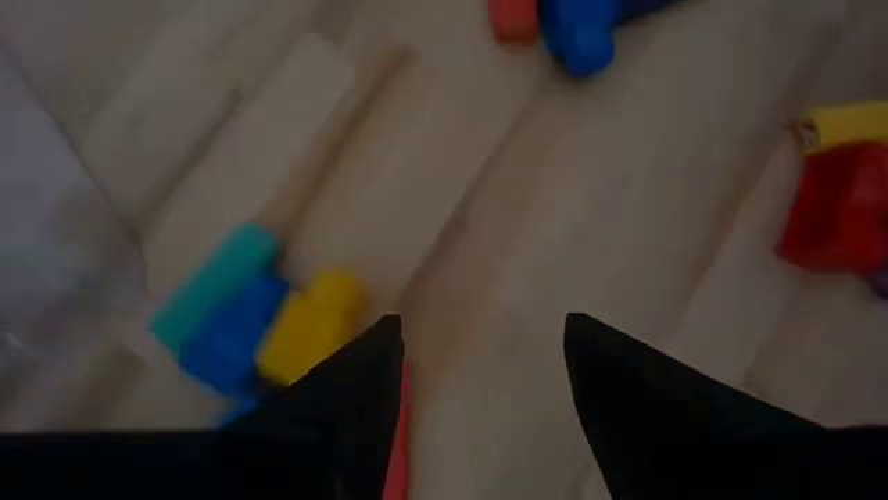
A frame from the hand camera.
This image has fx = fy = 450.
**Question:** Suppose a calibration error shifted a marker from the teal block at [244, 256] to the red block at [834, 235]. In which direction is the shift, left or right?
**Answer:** right

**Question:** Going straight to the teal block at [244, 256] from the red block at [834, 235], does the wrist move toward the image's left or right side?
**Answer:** left

